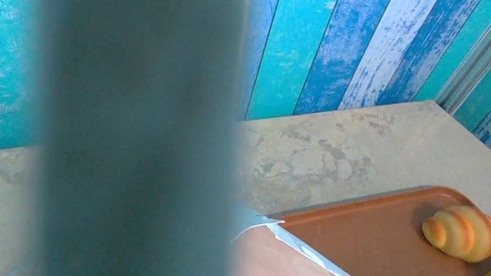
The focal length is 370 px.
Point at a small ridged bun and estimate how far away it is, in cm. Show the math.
Location: (459, 232)
Edges: (459, 205), (459, 258)
Size in the image = 258 - 205 = 53 px
Actual size ~ 6.6 cm
Distance = focal length * actual size / size in the image = 370 * 6.6 / 53 = 46.1 cm
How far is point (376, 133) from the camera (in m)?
0.618
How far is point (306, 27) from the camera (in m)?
0.522
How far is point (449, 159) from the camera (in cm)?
59.8
